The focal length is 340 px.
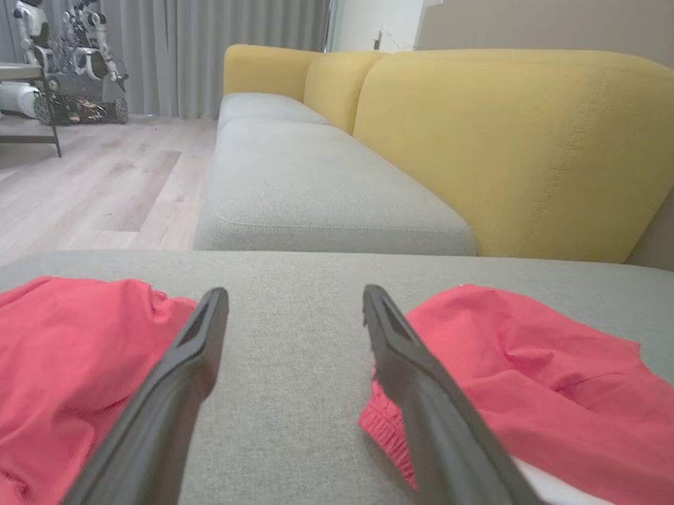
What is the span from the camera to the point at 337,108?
1.804m

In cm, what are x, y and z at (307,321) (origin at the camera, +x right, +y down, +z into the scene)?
(-2.8, 6.4, 31.3)

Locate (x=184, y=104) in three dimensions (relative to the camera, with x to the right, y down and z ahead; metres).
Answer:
(-1.505, -1.475, 3.273)

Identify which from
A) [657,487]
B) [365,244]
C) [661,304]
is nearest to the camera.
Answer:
[657,487]

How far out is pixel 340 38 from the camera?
2.848 meters

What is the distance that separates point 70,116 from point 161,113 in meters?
0.910

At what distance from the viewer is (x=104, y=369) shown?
178mm

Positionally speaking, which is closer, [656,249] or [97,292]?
[97,292]

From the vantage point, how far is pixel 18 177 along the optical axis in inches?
56.53

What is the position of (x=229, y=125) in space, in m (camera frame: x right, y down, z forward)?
(-0.422, -0.499, 1.323)

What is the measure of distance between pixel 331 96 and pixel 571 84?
4.806 feet

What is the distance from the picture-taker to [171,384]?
65 millimetres

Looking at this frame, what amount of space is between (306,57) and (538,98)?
2.316m

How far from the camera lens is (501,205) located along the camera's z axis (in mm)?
742

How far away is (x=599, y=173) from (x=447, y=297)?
0.519 meters

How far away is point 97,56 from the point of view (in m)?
2.552

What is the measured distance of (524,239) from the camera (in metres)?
0.715

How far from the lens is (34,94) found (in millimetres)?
2355

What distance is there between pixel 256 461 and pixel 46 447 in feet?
0.369

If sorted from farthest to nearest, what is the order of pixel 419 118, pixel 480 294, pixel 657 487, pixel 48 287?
pixel 419 118
pixel 480 294
pixel 48 287
pixel 657 487

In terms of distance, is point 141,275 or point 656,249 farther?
point 656,249

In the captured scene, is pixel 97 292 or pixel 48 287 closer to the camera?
pixel 97 292

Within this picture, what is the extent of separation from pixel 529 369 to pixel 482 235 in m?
0.555
